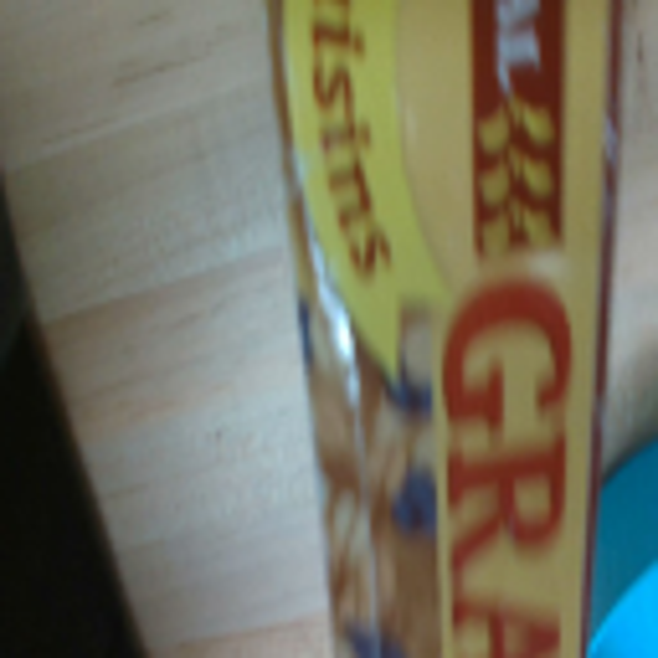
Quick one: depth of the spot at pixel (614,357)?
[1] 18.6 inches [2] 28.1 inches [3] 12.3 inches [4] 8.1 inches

[4] 8.1 inches

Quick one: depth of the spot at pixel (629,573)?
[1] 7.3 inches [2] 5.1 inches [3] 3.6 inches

[1] 7.3 inches

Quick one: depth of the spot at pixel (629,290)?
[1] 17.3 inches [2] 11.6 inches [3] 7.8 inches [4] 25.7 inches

[3] 7.8 inches

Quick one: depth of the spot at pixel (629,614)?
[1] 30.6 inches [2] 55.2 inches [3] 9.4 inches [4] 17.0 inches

[3] 9.4 inches

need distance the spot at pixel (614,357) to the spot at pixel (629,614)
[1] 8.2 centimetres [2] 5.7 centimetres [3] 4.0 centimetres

[1] 8.2 centimetres

